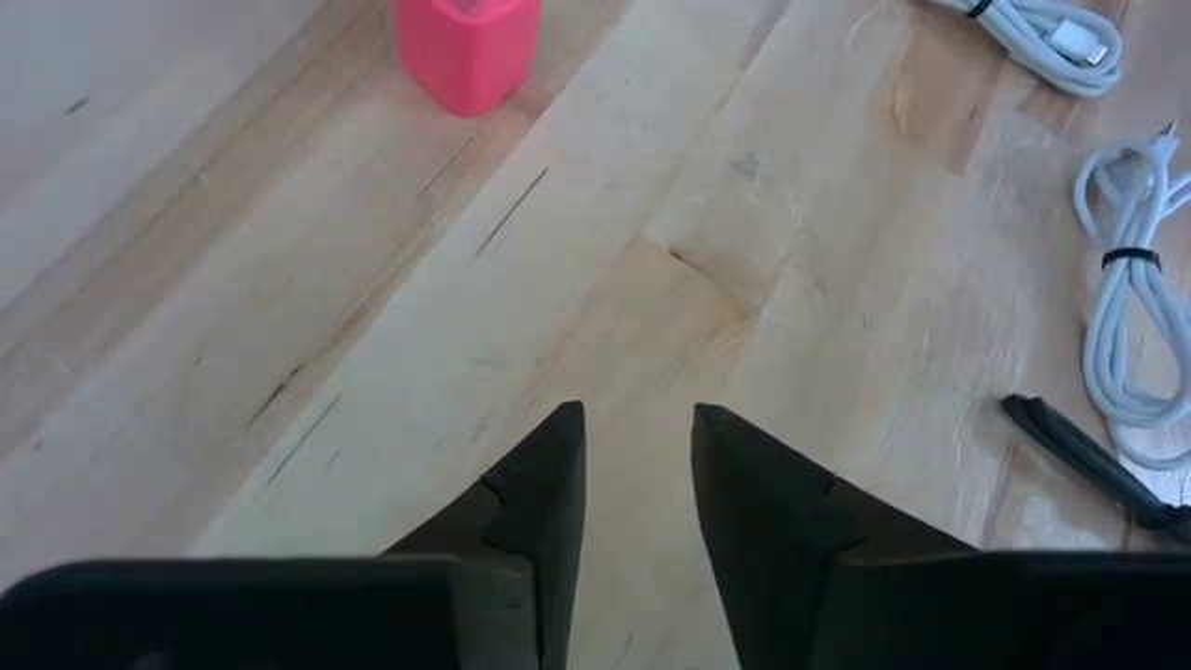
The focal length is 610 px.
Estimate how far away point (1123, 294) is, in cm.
20.1
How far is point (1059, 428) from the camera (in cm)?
18.2
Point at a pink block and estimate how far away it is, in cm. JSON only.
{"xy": [468, 45], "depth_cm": 15.6}
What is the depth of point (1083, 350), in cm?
20.2
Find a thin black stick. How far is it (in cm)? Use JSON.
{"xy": [1091, 456], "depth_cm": 18.1}
